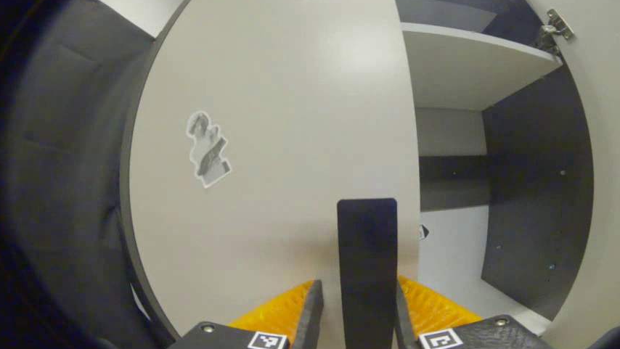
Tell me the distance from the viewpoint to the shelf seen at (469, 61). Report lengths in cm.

21.2 centimeters

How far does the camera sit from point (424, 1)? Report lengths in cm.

25.5 centimeters

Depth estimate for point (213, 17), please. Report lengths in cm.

18.9 centimeters

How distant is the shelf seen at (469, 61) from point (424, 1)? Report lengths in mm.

178 millimeters

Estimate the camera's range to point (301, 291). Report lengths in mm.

136 millimeters

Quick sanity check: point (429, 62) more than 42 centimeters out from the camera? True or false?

False

